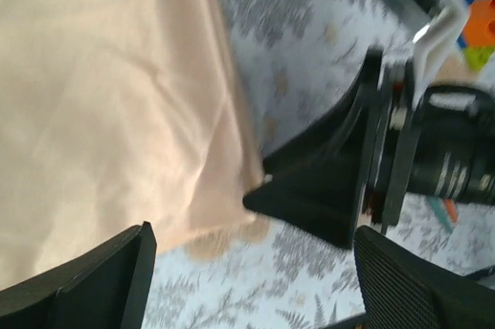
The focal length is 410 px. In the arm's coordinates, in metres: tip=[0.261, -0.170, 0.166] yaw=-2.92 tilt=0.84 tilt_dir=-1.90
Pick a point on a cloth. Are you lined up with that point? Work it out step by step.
Cloth: pixel (51, 122)
Where the gripper would land if it went straight down: (140, 169)
Offset right in the picture: about -0.052 m
Offset up in the picture: about 0.032 m
Picture right, in the arm's axes = (cos(yaw), sin(yaw)) = (cos(-2.92), sin(-2.92)) = (-0.976, -0.220)
Picture up, in the arm's axes = (-sin(yaw), cos(yaw)) = (0.220, -0.976)
Move = offset right * picture right + offset up * picture up = -0.052 * (-0.976, -0.220) + 0.032 * (0.220, -0.976) = (0.058, -0.020) m
Goal = tip + move = (0.261, -0.170) + (0.058, -0.020) = (0.319, -0.190) m
Length of the move = sqrt(0.058^2 + (-0.020)^2) = 0.061 m
Lined up (within 0.02 m)? 0.061 >= 0.02, so no
